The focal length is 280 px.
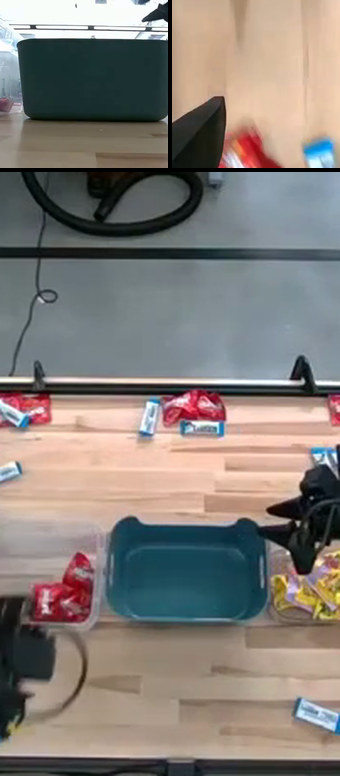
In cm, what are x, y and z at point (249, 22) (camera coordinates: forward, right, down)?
(30.6, -0.7, -6.9)

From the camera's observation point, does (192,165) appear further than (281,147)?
No

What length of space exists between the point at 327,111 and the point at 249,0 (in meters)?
0.159

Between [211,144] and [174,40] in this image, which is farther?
[174,40]

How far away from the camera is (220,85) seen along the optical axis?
0.313m

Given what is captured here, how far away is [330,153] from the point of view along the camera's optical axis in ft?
1.080

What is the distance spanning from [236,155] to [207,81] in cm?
9.3

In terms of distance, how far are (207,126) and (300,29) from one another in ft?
0.827

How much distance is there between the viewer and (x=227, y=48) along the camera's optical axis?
30.8 cm

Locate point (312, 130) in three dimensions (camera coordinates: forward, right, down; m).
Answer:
(0.331, 0.068, 0.055)

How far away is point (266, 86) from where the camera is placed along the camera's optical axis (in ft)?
1.046

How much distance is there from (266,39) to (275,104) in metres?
0.077

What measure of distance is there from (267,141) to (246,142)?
25 millimetres

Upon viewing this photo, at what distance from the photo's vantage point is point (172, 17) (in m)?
0.297

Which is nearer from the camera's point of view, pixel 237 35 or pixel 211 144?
pixel 211 144

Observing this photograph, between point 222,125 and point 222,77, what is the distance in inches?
8.41

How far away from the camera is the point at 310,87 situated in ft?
1.063

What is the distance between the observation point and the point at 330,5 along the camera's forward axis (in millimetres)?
311

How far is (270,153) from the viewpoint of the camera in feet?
1.084

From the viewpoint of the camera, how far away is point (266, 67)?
0.316 m

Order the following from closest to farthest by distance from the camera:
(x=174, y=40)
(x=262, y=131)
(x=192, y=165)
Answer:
(x=192, y=165) → (x=174, y=40) → (x=262, y=131)

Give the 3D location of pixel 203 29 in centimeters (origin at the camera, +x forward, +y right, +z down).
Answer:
(30.3, -5.8, -6.1)

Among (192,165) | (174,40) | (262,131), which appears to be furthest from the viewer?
(262,131)
